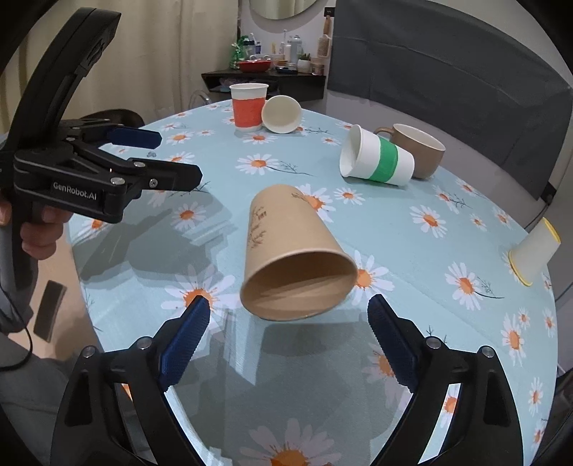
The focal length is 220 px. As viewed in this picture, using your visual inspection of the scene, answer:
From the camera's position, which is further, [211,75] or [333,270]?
[211,75]

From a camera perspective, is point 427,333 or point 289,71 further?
point 289,71

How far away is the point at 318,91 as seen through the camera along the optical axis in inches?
36.34

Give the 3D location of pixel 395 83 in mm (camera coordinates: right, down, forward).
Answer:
(474, -667, 687)

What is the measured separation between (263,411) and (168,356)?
0.08 m

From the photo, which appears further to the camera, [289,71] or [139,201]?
[289,71]

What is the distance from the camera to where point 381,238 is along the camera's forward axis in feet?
0.70

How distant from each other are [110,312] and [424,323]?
263mm

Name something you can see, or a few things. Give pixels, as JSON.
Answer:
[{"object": "brown paper cup", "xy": [287, 258]}]

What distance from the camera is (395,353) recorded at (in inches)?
3.04

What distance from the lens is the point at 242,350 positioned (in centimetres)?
13.2

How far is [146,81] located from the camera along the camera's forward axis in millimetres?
782

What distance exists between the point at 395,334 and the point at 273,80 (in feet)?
3.25

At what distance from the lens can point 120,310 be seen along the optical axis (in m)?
0.14

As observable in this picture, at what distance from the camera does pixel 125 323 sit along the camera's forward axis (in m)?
0.13

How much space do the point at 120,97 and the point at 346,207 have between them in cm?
128.9

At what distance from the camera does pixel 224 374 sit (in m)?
0.12

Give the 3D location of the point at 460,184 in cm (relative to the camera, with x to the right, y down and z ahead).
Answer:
(36.7, -11.3, 34.3)
